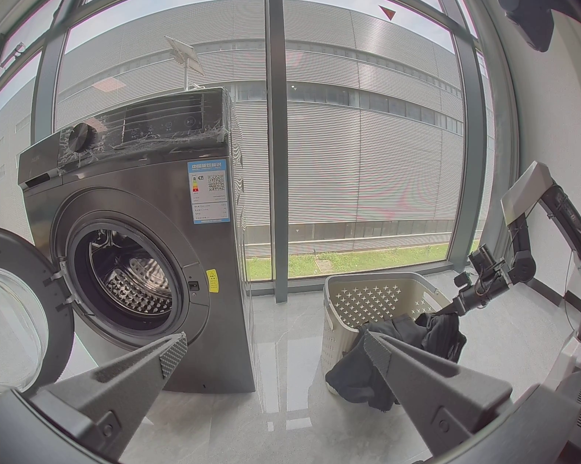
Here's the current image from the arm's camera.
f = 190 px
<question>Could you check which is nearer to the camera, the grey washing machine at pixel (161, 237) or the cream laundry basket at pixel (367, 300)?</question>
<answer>the grey washing machine</answer>
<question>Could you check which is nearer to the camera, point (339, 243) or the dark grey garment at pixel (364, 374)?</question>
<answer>the dark grey garment at pixel (364, 374)</answer>
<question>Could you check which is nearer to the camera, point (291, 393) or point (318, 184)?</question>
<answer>point (291, 393)</answer>
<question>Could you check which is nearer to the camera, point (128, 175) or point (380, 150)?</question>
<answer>point (128, 175)</answer>
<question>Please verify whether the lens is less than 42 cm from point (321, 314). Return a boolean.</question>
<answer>false</answer>
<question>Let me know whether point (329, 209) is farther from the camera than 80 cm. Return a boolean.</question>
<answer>true</answer>
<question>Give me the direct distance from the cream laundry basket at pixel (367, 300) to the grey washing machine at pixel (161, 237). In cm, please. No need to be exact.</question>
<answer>68 cm</answer>
